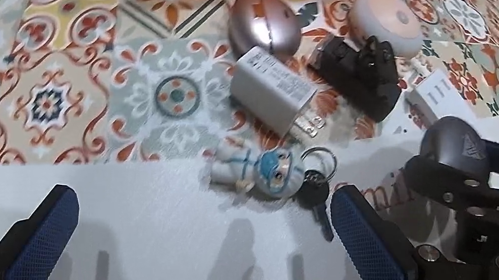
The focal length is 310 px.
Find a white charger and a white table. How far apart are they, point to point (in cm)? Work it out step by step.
White charger: pixel (273, 91), depth: about 16.8 cm
White table: pixel (157, 262), depth: about 15.1 cm
Difference in the image plane: about 11.3 cm
Depth difference = 16.8 - 15.1 = 1.7 cm
Total distance = sqrt(difference in the image plane^2 + depth difference^2) = sqrt(11.3^2 + 1.7^2) = 11.4 cm
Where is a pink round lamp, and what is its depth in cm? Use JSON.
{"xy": [384, 25], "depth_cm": 21.0}
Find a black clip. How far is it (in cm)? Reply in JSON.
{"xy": [356, 66], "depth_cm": 19.3}
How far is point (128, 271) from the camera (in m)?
0.148
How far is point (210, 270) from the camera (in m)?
0.150
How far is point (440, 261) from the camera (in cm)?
5.8
